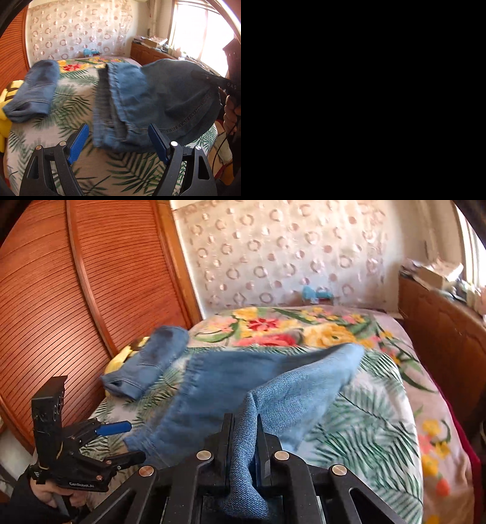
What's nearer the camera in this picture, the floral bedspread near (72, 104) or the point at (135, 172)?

the point at (135, 172)

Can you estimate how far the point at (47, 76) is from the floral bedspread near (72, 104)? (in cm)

I'd say 13.7 cm.

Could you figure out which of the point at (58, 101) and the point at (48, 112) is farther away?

The more distant is the point at (58, 101).

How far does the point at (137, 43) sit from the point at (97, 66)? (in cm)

About 137.2 cm.

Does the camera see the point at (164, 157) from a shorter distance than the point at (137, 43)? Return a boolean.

True

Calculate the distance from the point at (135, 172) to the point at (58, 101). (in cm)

Roughly 24.3 cm.

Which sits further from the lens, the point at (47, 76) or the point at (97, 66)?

The point at (97, 66) lies farther out.

